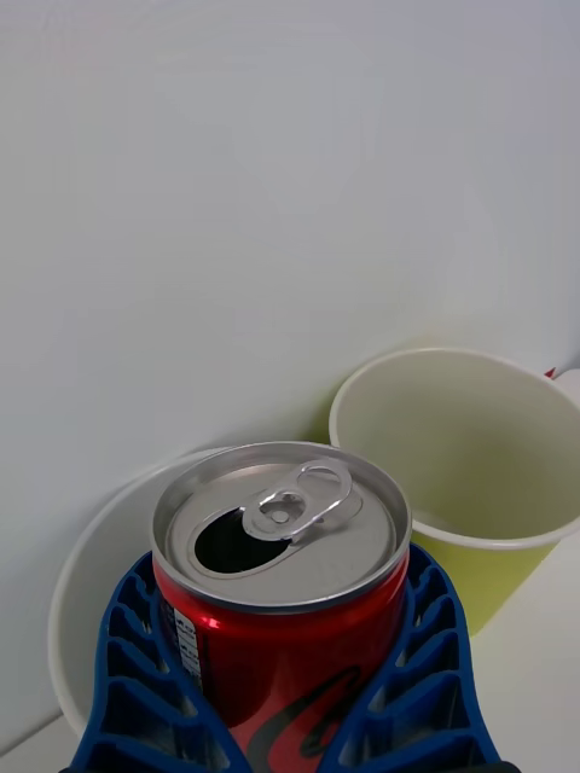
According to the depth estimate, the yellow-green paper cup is 18.3 inches from the camera.
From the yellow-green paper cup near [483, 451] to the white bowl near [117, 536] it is 13.4 inches.
